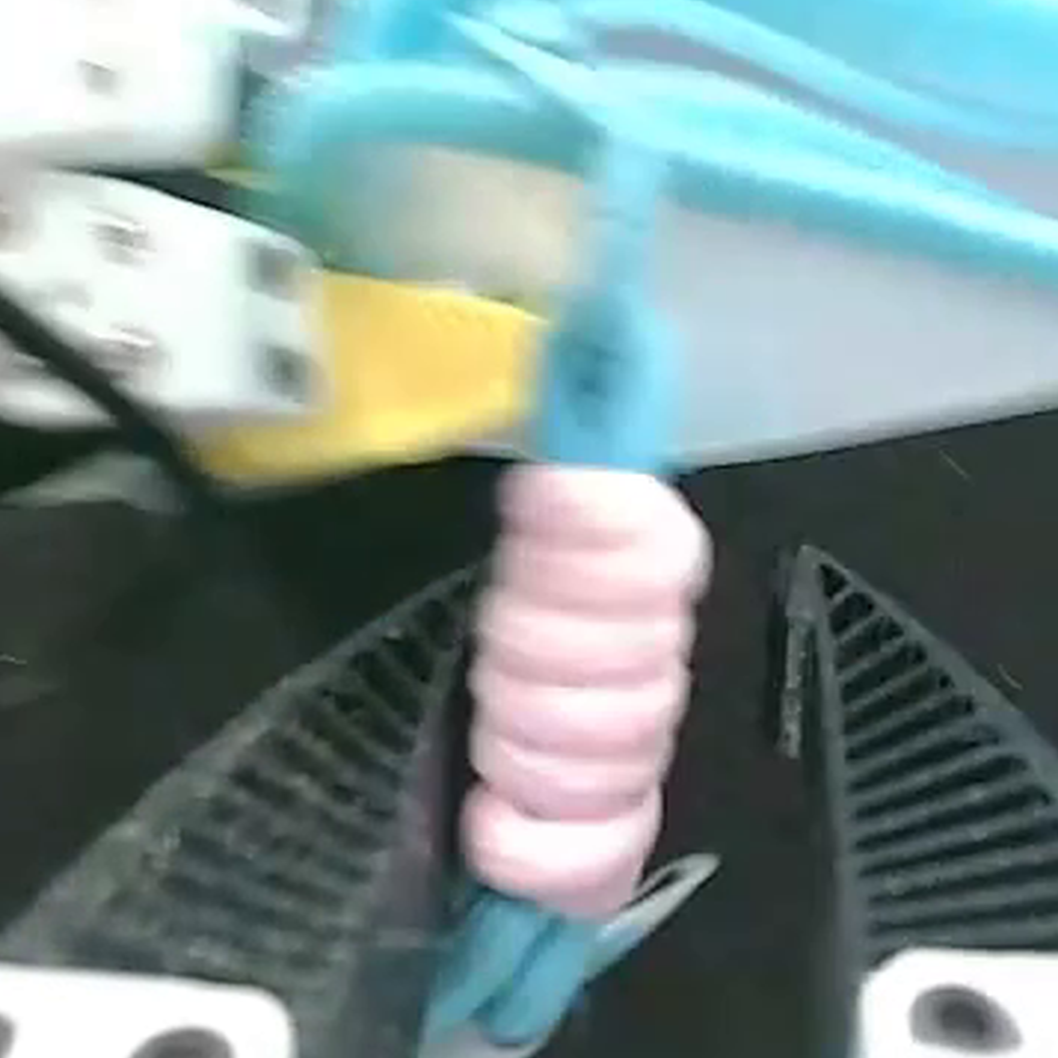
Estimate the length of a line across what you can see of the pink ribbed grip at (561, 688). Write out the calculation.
Physical span ≈ 1.9 cm
Opposite edges: (472, 674), (683, 707)
Span in pixels = √((683 − 472)² + (707 − 674)²) = 214 px
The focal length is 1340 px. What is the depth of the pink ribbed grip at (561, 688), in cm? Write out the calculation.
Distance = focal length × physical span / span in pixels = 1340 × 1.9 / 214 = 11.9 cm
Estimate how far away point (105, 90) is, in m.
0.126
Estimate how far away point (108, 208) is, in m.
0.127
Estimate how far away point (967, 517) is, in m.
0.350
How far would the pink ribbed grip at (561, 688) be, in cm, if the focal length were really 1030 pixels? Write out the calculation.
Distance = focal length × physical span / span in pixels = 1030 × 1.9 / 214 = 9.1 cm
